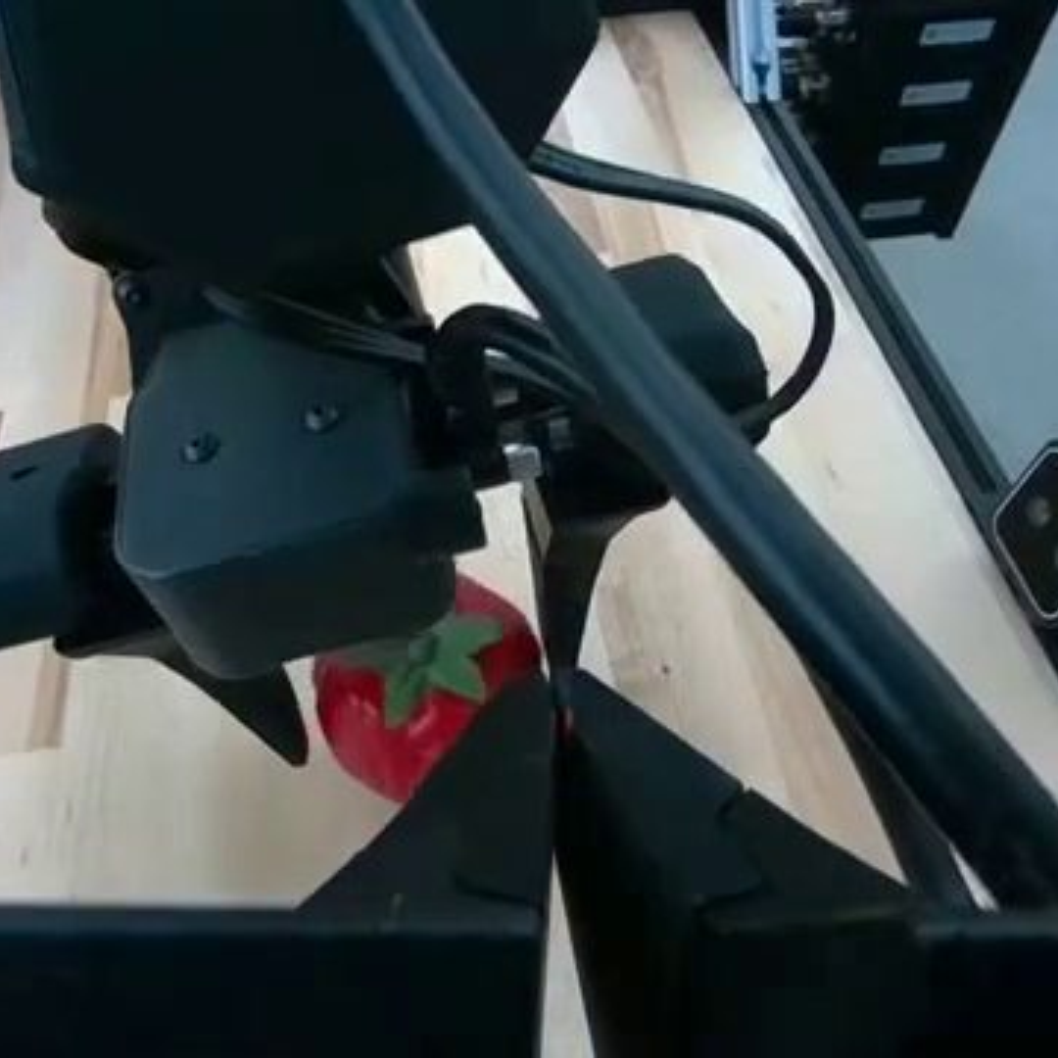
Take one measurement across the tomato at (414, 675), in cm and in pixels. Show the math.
Physical span ≈ 6.0 cm
Opposite edges: (335, 757), (495, 593)
Span in the image = √((495 − 335)² + (757 − 593)²) = 229 px
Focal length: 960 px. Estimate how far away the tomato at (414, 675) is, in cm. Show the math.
Distance = focal length × physical span / span in the image = 960 × 6.0 / 229 = 25.2 cm
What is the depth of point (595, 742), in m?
0.086
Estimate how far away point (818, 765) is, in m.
0.286
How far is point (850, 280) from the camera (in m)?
0.419
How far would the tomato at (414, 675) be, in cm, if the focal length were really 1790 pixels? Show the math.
Distance = focal length × physical span / span in the image = 1790 × 6.0 / 229 = 46.9 cm
